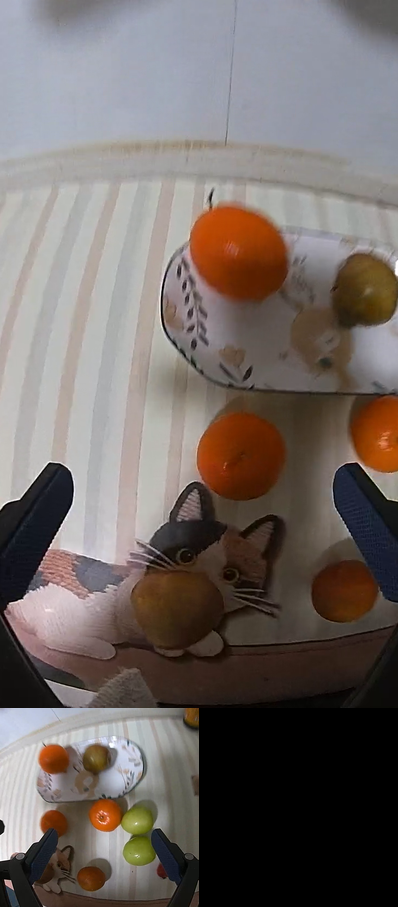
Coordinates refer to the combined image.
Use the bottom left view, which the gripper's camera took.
Do you know how wide the brown pear seen at (96, 757) is? Give it in inches. -> Around 2.4 inches.
What's the as-the-crow-flies distance from the oval flowered plate seen at (111, 782) to the orange seen at (54, 758)? Give it in inches. -> Around 5.8 inches.
